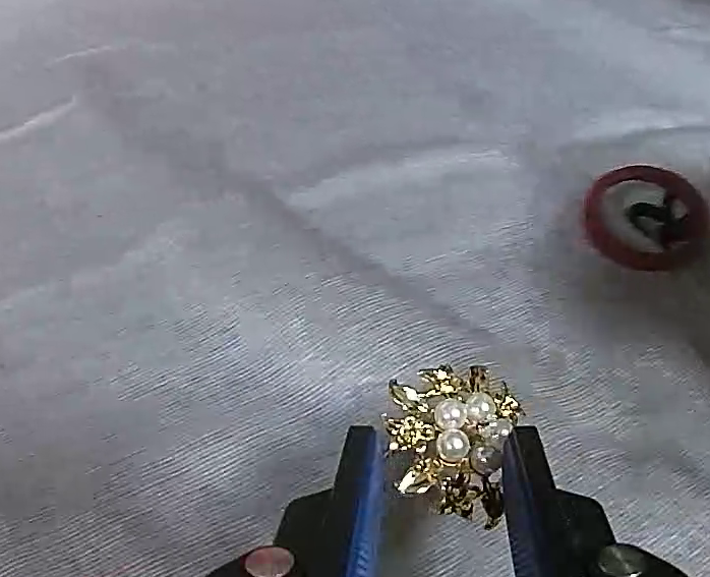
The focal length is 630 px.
From the lens, pixel (x=591, y=363) is about 7.1 inches away.
A string stretched from pixel (x=78, y=125) to pixel (x=595, y=474) would measure 10.0 inches.
Pixel (x=350, y=352) is at a depth of 7.1 inches.
The camera depth at pixel (x=625, y=152) is 10.1 inches.
Pixel (x=595, y=474) is at a depth of 6.1 inches.
The vector from pixel (x=131, y=465) to pixel (x=288, y=46) has a length of 9.1 inches.
